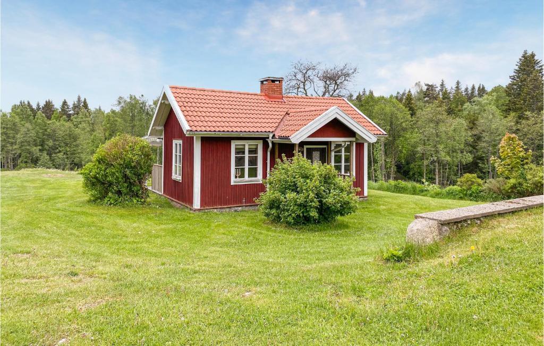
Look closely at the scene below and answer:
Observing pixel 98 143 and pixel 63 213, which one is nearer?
pixel 63 213

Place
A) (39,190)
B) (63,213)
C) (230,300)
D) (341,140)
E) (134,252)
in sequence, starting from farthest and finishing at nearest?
(39,190), (341,140), (63,213), (134,252), (230,300)

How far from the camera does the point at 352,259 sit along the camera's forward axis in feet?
24.8

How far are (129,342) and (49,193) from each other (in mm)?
16588

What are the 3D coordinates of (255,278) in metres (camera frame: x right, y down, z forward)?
(-0.28, 1.76, 6.32)

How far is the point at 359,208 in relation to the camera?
15.7 m

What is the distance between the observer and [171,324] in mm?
4488

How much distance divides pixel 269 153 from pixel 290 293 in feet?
33.3

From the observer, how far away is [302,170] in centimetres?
1203

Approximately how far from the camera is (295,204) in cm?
1156

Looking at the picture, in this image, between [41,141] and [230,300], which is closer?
[230,300]

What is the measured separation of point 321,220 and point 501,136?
43887 millimetres

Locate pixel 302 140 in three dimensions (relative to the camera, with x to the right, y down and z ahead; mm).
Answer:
(1113, -1200, 13812)

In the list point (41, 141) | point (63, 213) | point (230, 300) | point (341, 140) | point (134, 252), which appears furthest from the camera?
point (41, 141)

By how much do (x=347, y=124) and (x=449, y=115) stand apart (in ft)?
165

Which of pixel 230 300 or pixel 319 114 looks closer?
pixel 230 300

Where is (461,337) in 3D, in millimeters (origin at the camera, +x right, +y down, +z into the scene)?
(1996, 1725, 3982)

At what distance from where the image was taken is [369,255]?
7.70 meters

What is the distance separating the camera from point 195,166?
13836mm

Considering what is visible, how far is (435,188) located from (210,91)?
15731 millimetres

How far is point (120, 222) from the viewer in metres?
11.7

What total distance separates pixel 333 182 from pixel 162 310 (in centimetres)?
792

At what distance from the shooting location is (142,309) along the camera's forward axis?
194 inches
